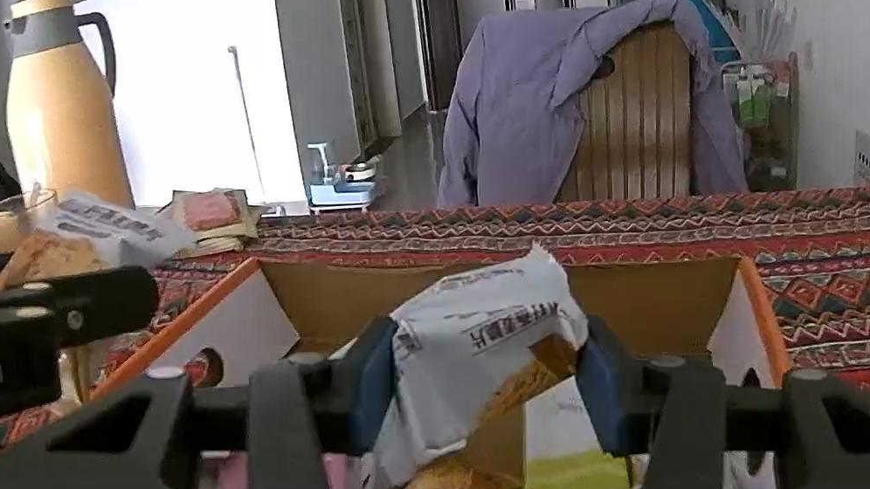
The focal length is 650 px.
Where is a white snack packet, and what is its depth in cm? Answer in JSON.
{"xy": [464, 339], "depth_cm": 13.3}
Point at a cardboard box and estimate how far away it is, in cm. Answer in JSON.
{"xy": [265, 311], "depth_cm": 42.7}
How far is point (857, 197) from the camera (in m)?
0.60
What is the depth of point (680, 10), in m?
1.12
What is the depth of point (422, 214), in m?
0.70
